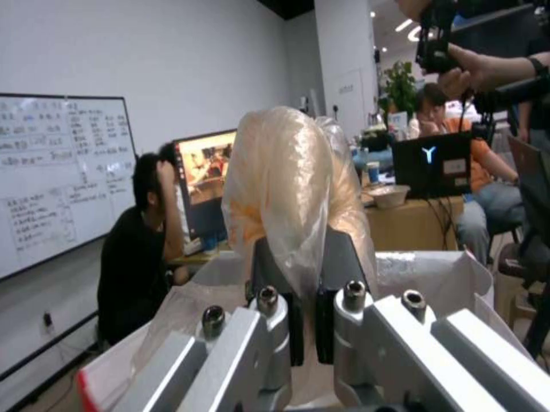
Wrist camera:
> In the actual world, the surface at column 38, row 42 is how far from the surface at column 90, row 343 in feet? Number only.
6.2
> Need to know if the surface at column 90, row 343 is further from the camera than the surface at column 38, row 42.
Yes.
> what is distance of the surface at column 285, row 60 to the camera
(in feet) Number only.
18.8
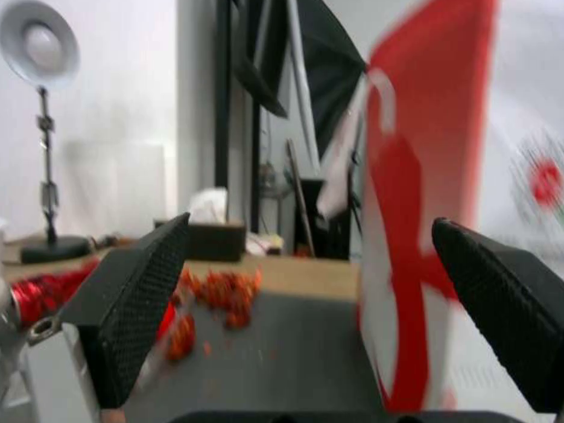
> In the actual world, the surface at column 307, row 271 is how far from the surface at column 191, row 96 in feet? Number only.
1.8
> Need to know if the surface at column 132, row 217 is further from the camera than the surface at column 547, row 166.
Yes.
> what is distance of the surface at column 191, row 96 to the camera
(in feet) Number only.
3.0
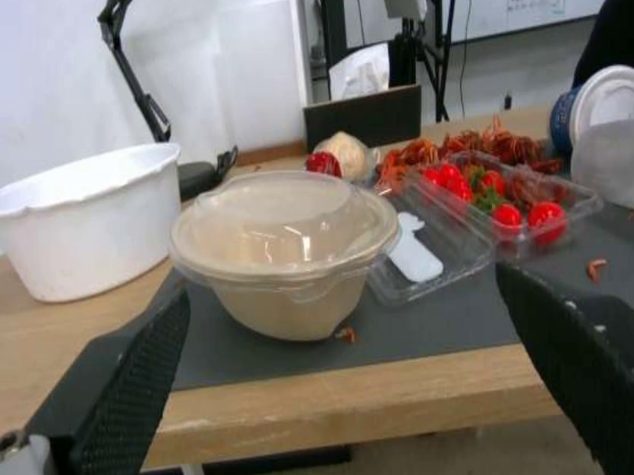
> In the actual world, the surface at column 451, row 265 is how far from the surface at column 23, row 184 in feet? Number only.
1.7
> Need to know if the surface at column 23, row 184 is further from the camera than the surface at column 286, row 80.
No.
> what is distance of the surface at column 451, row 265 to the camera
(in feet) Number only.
1.1
